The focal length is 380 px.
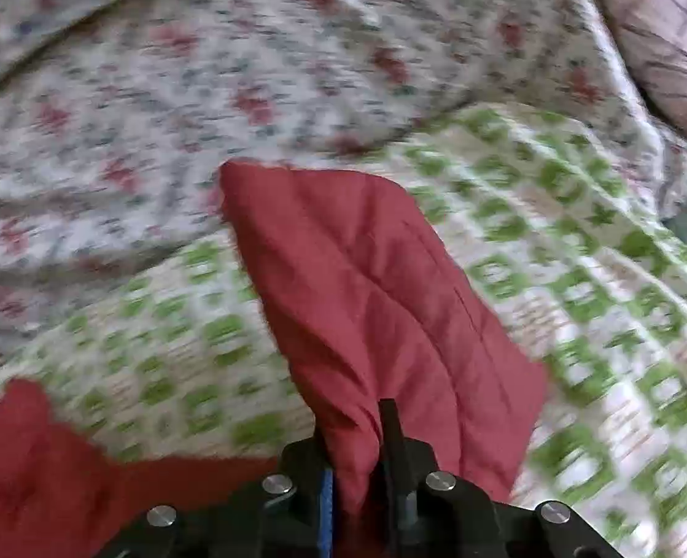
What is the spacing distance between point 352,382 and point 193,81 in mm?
352

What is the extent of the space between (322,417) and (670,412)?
204 millimetres

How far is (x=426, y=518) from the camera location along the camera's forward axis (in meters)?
0.065

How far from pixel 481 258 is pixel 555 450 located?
162 mm

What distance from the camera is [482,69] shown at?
0.341 metres

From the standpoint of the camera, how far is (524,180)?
0.314m

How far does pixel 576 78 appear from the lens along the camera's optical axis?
12.17 inches

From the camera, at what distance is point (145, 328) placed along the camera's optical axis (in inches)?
13.04

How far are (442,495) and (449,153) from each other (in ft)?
1.147

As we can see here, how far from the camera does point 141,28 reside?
284 millimetres

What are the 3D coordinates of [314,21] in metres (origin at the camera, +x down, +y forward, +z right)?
(-0.269, 0.325, -0.032)

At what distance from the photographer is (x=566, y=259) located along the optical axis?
25.8cm

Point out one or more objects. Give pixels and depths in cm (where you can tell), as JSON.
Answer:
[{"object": "pink pillow", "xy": [664, 38]}, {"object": "blanket", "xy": [621, 321], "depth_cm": 20.3}]

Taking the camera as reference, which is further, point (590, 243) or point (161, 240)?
point (161, 240)

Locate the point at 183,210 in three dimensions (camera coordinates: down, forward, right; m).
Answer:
(-0.071, 0.353, -0.160)

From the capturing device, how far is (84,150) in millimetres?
303

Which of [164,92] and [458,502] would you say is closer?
[458,502]
